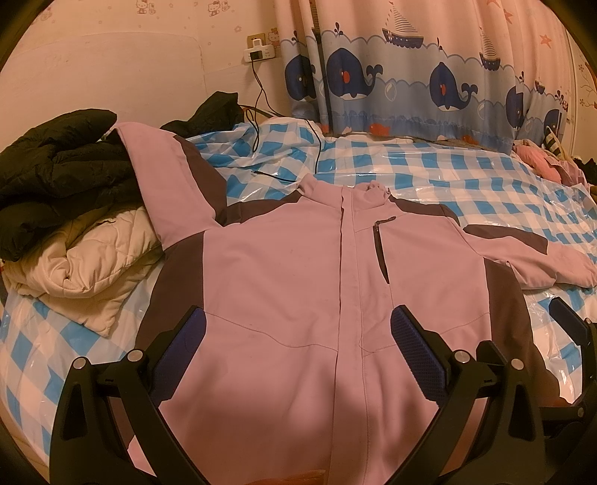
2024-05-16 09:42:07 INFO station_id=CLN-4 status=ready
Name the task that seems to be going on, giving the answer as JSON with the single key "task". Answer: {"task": "folding a jacket"}
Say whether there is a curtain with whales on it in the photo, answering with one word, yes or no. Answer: Yes
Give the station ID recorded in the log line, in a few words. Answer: Station CLN-4
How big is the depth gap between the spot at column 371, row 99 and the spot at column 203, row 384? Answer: 597mm
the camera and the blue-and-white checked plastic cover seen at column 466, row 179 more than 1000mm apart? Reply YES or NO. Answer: NO
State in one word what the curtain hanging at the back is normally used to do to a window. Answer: Cover
